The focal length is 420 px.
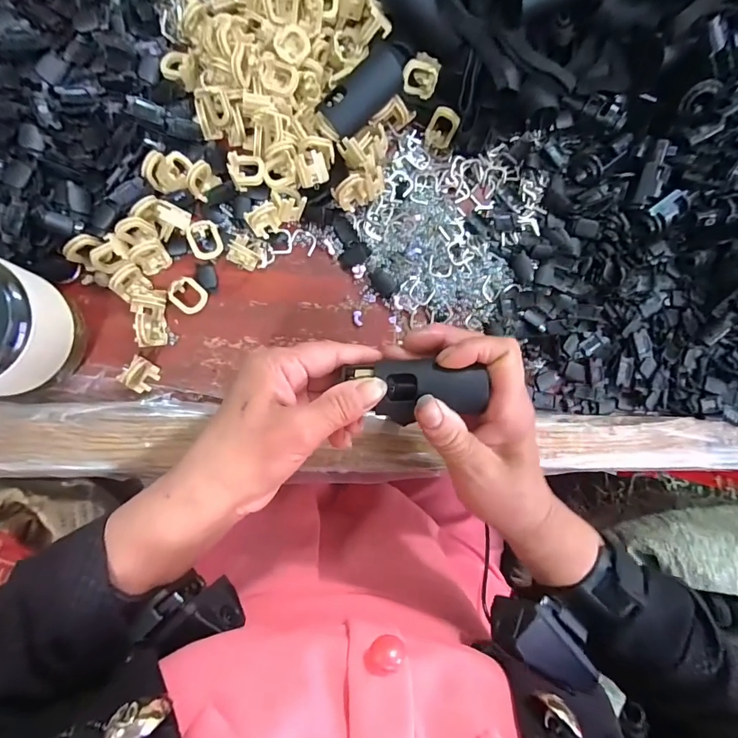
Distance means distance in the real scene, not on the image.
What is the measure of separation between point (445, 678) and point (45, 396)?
11.51 inches

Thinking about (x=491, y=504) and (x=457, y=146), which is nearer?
(x=491, y=504)

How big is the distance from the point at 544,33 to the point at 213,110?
24.8cm

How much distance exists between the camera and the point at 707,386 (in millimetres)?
348

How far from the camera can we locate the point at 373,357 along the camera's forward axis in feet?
0.785

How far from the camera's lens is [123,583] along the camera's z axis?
188 mm

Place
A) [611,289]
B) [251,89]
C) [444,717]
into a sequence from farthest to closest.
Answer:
[611,289] → [251,89] → [444,717]

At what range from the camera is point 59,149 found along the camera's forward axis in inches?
10.58

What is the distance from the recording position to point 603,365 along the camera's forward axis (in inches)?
13.28

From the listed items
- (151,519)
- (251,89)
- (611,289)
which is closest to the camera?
(151,519)

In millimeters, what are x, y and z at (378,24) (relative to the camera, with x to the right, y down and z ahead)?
(6, -246, 299)

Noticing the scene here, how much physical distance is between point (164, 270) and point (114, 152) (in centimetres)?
7.8

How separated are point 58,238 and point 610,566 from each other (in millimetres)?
395

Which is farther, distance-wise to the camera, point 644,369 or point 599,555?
point 644,369

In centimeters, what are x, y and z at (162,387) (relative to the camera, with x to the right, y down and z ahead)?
(-14.6, 1.3, 29.6)

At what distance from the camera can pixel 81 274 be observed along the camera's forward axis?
0.289 metres

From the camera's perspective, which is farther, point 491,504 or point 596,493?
point 596,493

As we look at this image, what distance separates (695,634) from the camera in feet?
0.790

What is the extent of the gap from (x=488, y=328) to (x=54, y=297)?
297 mm

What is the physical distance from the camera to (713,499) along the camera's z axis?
15.46 inches

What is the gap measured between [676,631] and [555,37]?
401 millimetres

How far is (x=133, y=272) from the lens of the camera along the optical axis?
0.951 ft

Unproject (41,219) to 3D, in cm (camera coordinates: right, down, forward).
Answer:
(-20.8, -9.5, 26.5)
